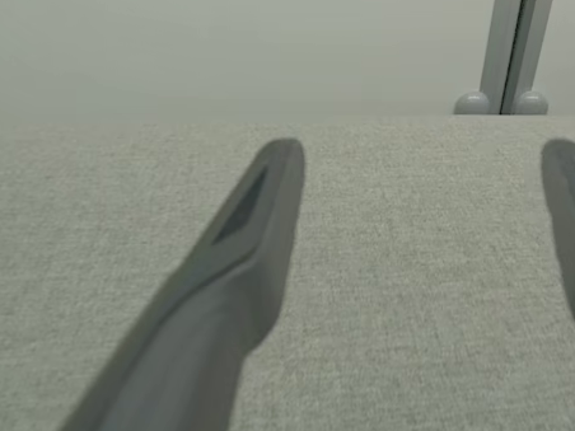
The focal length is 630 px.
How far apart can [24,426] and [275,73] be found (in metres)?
0.484

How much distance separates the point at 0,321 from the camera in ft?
0.763

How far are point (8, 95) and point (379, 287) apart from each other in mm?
540

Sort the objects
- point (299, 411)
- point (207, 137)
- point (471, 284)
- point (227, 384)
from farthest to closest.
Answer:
point (207, 137) > point (471, 284) > point (299, 411) > point (227, 384)

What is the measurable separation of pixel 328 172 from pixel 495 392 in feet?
0.464

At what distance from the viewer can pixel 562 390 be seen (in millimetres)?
189

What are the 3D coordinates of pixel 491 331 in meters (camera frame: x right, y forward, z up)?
(0.069, 0.211, -0.040)

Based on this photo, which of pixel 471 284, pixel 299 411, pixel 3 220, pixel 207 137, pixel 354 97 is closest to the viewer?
pixel 299 411

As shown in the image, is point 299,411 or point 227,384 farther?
point 299,411

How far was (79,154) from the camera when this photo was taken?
0.329m

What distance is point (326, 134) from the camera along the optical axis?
1.116 ft

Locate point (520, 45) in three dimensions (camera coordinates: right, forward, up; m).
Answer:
(0.250, 0.631, 0.183)

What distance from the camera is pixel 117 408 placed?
0.070 metres

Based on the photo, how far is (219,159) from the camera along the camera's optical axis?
0.322 metres

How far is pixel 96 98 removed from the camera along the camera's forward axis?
0.659m

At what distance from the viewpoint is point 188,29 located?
61.2 cm

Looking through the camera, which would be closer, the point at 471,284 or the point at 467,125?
the point at 471,284

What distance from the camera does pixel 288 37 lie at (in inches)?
24.11

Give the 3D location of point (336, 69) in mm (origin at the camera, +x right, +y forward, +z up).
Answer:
(48, 632, 148)

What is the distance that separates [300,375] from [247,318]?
0.408 ft

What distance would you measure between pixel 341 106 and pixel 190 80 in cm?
15.2
